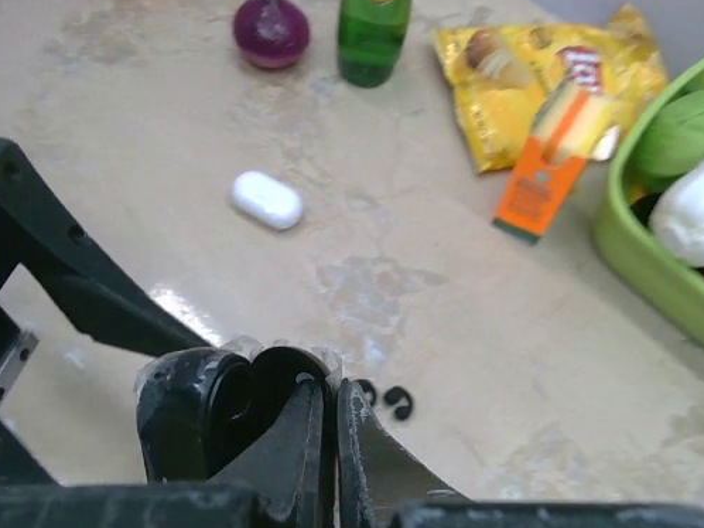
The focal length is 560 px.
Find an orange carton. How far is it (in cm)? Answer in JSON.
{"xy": [574, 118], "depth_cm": 42.3}
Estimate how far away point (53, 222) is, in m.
0.21
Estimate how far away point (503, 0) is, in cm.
63.7
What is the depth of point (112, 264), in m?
0.22
